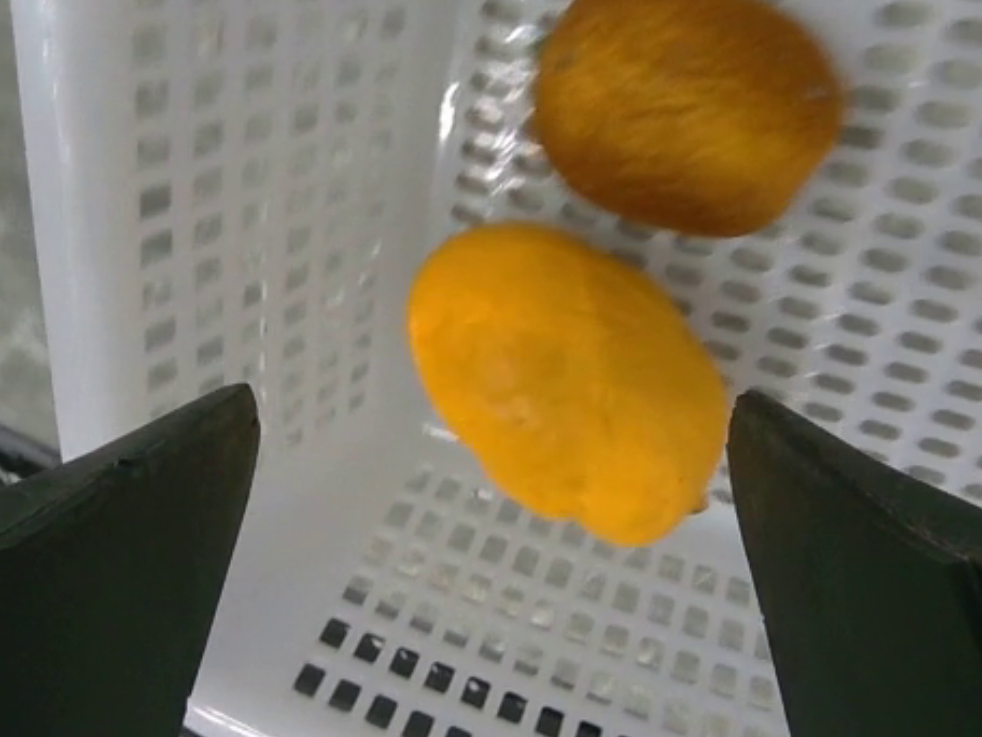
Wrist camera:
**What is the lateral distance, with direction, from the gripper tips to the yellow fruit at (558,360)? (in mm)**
Should be 15mm right.

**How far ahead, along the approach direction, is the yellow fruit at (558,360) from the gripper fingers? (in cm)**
Around 3.1cm to go.

